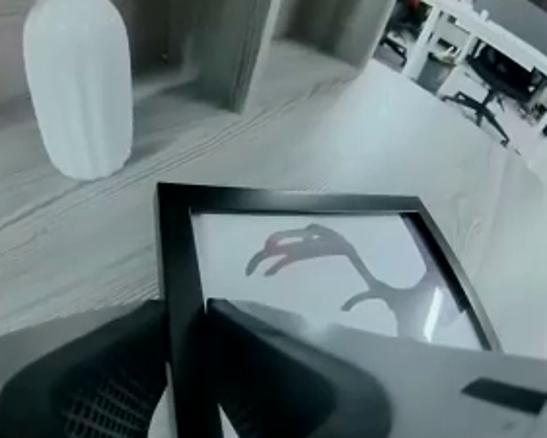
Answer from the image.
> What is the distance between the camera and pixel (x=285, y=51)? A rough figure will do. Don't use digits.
three hundred seventy-five millimetres
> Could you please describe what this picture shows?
A gripper with black fingertips is at the edge of a black-framed picture lying on a pale wood-grain surface, with a white vase-like object nearby and a desk and office chair in the background.
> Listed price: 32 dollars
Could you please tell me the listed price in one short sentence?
The listed price is 32 dollars.
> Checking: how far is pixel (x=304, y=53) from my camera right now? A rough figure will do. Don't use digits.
three hundred ninety millimetres
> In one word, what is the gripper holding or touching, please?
Frame
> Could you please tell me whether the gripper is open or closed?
Mostly closed, around the frame's edge
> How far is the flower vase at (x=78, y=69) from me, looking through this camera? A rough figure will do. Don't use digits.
one hundred seven millimetres
